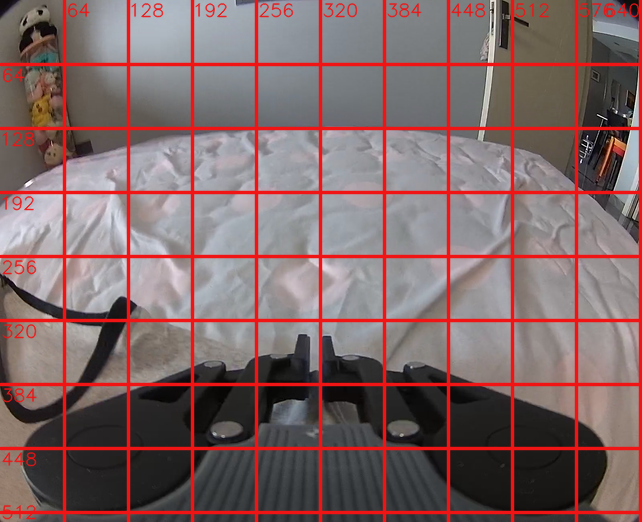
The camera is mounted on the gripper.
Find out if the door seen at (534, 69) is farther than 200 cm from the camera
No.
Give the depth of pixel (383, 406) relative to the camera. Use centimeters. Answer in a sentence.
From where the picture was taken, pixel (383, 406) is about 6.5 cm away.
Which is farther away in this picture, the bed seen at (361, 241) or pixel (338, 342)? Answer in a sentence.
In terms of distance to the camera, between the bed seen at (361, 241) and pixel (338, 342) the larger belongs to the bed seen at (361, 241).
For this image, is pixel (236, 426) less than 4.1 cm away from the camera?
No.
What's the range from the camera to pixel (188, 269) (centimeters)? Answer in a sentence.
From where the picture was taken, pixel (188, 269) is about 21.5 cm away.
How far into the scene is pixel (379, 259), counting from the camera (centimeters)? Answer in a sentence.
In this image, the depth of pixel (379, 259) is roughly 21.5 cm.
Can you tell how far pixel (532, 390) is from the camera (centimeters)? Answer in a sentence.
From where the picture was taken, pixel (532, 390) is about 13.5 cm away.
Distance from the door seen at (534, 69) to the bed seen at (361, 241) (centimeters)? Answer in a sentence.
The 3D distance between the bed seen at (361, 241) and the door seen at (534, 69) comes to 150.0 cm.
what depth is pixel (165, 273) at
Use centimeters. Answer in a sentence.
Pixel (165, 273) lies at roughly 21.5 cm from the camera.
